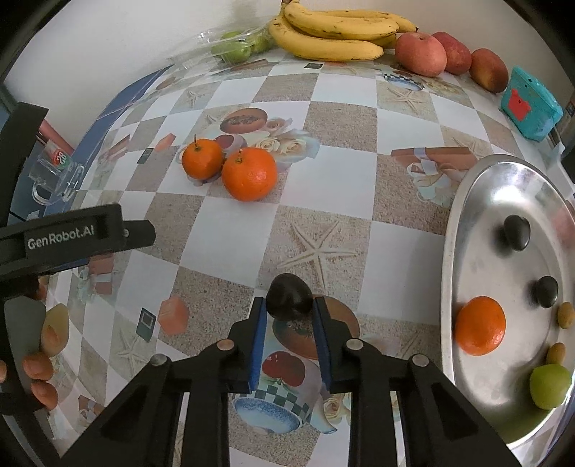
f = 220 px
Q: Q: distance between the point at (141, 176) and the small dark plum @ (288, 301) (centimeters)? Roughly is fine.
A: Around 22 centimeters.
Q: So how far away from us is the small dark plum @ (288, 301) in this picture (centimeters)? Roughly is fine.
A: Close to 12 centimeters.
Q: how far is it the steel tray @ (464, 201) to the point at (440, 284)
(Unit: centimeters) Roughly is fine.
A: Around 6 centimeters, point to point.
